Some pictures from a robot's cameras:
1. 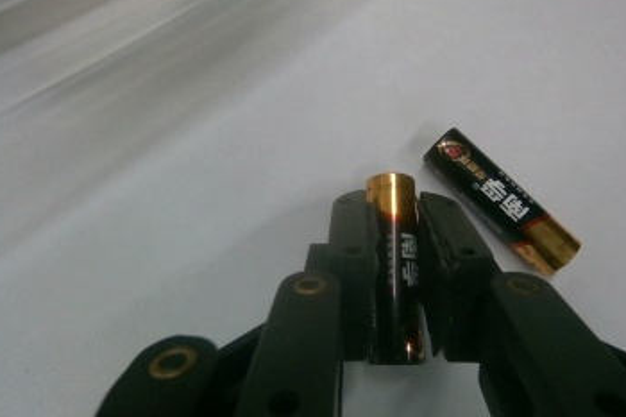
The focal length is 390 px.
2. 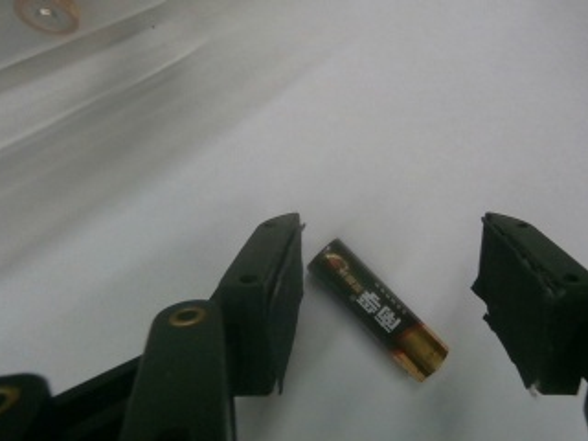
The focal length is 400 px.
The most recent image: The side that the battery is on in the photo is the right.
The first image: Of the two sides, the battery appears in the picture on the right.
